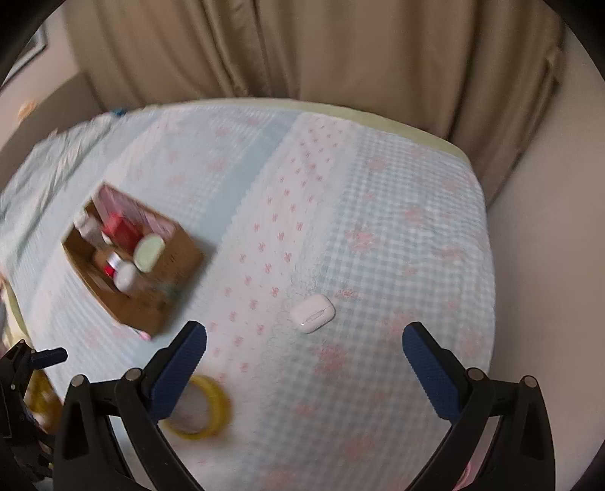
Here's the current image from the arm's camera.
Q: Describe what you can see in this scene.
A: A bed with a pale patchwork-style cover stands by a brown curtain, with a small white rounded case lying on it. To the left are an open cardboard box of small containers and a yellow ring-shaped roll. A black gripper with dark blue pads reaches in from the bottom of the view.
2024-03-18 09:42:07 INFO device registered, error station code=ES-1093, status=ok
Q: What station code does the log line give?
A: The log line gives the station code ES-1093.
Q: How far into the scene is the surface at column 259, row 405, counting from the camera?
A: 24.7 centimeters
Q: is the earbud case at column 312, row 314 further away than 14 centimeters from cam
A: yep
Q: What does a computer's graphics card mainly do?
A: It works out the images that are shown on the screen.
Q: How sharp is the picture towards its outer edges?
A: Rather blurry
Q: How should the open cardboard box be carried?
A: Keep it upright so nothing spills
